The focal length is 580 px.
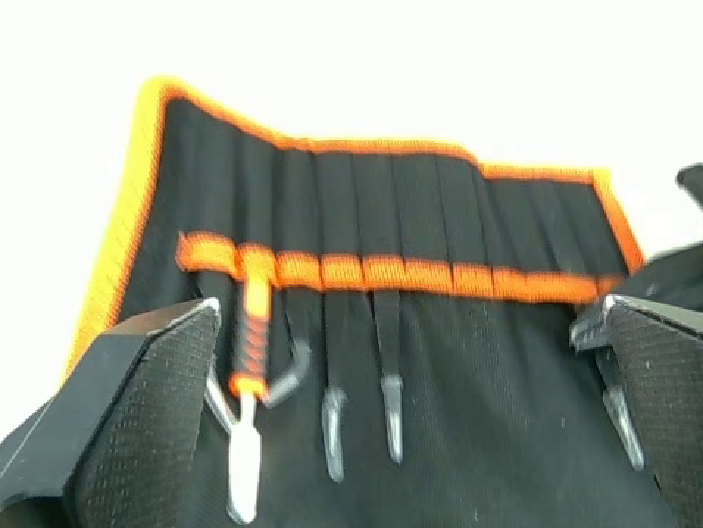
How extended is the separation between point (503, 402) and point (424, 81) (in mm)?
170

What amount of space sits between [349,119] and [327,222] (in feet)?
0.22

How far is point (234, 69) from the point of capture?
26.5cm

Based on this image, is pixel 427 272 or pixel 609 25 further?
pixel 609 25

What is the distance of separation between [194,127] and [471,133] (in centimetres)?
12.9

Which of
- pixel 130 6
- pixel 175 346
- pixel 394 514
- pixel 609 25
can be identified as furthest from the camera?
pixel 609 25

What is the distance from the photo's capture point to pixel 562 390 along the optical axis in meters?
0.20

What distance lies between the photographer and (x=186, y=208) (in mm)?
202

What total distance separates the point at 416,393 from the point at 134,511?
12.8 centimetres

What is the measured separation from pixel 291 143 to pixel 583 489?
0.548 ft

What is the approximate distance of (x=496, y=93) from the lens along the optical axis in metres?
0.30

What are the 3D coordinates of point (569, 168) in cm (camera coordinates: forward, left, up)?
(27.1, -10.4, 4.5)

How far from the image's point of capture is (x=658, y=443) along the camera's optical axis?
8.7cm

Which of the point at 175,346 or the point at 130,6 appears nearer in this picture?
the point at 175,346

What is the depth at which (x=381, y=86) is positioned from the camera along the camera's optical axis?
0.926 feet

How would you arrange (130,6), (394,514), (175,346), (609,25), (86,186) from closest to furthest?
(175,346), (394,514), (86,186), (130,6), (609,25)

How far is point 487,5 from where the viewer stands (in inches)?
13.99

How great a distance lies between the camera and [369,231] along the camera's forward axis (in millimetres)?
220

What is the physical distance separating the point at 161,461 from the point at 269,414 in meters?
0.10

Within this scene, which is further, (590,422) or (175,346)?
(590,422)

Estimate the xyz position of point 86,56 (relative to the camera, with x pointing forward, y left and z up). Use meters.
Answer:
(0.249, 0.114, 0.089)

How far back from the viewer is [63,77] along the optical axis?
0.24 metres

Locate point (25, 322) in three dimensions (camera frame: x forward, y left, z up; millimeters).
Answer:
(173, 97, -17)
